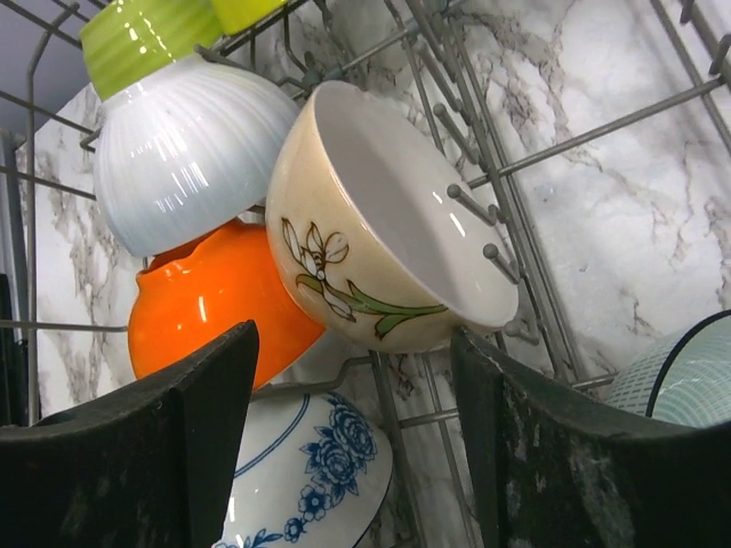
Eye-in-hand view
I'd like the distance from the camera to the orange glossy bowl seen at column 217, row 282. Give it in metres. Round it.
0.19 metres
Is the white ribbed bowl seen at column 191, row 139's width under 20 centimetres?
Yes
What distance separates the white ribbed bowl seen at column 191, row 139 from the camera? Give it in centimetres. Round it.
19 centimetres
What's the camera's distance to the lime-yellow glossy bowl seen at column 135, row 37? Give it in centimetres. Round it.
27 centimetres
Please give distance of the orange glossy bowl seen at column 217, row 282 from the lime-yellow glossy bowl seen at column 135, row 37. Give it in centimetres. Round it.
19 centimetres
